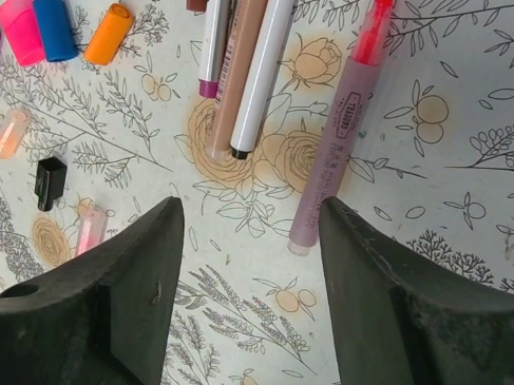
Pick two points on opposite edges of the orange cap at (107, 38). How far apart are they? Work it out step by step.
Real size ≈ 3.1 cm
Edges: (94, 63), (125, 8)
Size in the image = √((125 - 94)² + (63 - 8)²) = 63 px
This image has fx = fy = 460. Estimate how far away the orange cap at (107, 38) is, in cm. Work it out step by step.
Depth = focal length × real size / size in the image = 460 × 3.1 / 63 = 22.6 cm
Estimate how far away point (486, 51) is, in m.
0.138
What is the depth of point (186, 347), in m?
0.252
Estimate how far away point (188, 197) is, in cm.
22.2
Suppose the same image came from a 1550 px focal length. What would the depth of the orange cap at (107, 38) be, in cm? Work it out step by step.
Depth = focal length × real size / size in the image = 1550 × 3.1 / 63 = 76.3 cm
